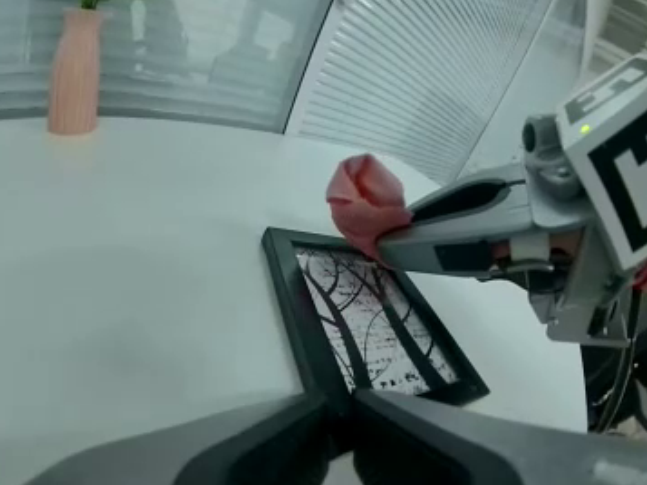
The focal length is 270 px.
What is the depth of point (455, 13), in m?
0.52
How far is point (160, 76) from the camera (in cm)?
30.1
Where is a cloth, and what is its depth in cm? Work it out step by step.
Pixel: (365, 199)
Edge pixels: (338, 231), (393, 176)
Apparent size = sqrt((393 - 338)^2 + (231 - 176)^2) = 78 px
Physical size: about 5.4 cm
Distance from the camera = focal length * physical size / apparent size = 270 * 5.4 / 78 = 18.7 cm
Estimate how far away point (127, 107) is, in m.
0.30
